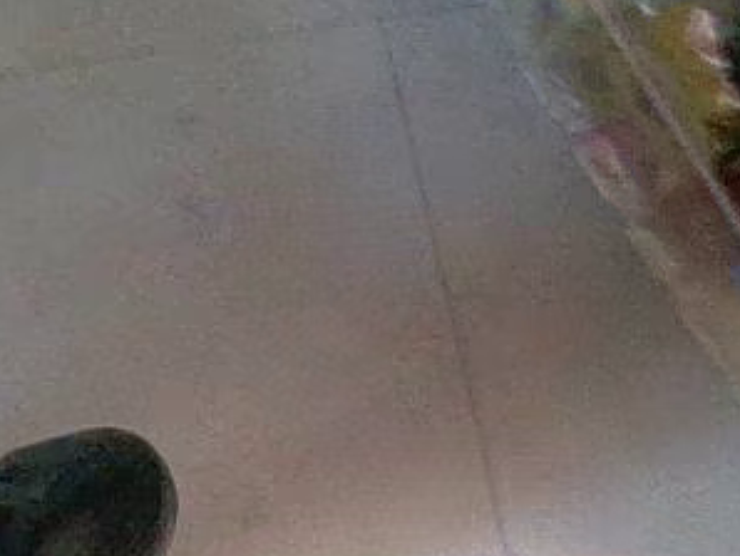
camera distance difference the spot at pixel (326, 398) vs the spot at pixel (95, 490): 60 centimeters
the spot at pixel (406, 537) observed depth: 69 centimeters
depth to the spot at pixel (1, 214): 65 centimeters
